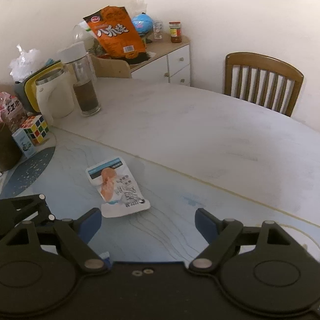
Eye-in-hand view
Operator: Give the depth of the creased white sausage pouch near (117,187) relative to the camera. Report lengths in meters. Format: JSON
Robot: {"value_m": 0.278}
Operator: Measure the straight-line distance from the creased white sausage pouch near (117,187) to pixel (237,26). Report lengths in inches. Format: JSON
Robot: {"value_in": 41.0}
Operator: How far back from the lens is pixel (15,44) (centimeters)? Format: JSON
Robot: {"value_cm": 42.4}
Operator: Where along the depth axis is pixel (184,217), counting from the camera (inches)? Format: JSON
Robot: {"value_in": 10.0}
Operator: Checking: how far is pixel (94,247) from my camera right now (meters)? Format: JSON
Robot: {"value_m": 0.227}
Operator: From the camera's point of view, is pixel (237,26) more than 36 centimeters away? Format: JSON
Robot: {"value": true}
